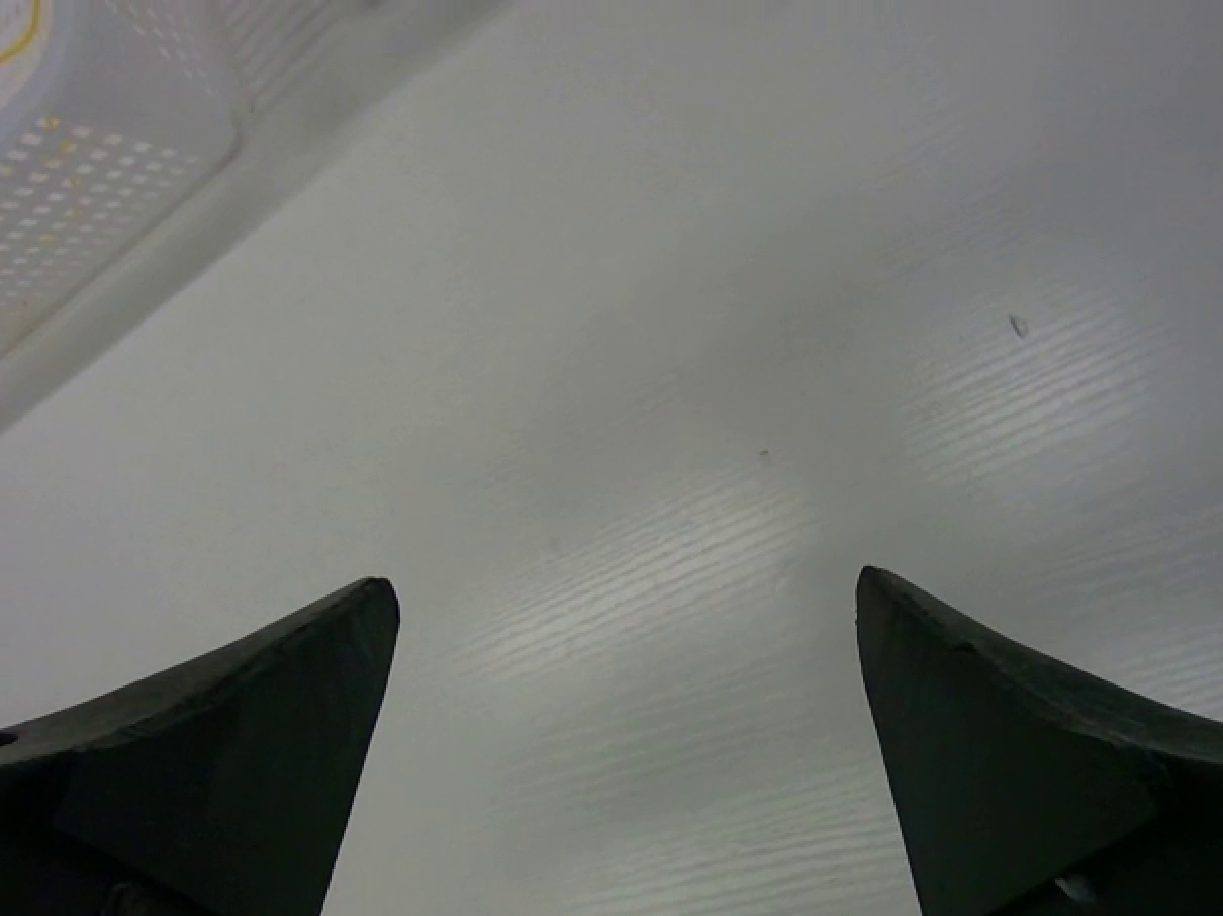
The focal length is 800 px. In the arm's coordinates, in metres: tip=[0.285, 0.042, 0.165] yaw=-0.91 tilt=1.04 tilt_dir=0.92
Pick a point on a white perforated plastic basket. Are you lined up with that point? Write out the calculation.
White perforated plastic basket: at (132, 100)
Spot straight below the gripper: (801, 585)
Error right in the image ≈ -0.245 m
Error up in the image ≈ 0.197 m
Image right, in the arm's axes = (cos(yaw), sin(yaw)) = (cos(-0.91), sin(-0.91)) = (0.614, -0.790)
Image up, in the arm's axes = (-sin(yaw), cos(yaw)) = (0.790, 0.614)
Move = error right × image right + error up × image up = -0.245 × (0.614, -0.790) + 0.197 × (0.790, 0.614) = (0.005, 0.315) m
New position = tip + move = (0.285, 0.042) + (0.005, 0.315) = (0.290, 0.357) m
Length of the move = √(0.005² + 0.315²) = 0.315 m
Lined up (within 0.02 m)? 0.315 ≥ 0.02, so no
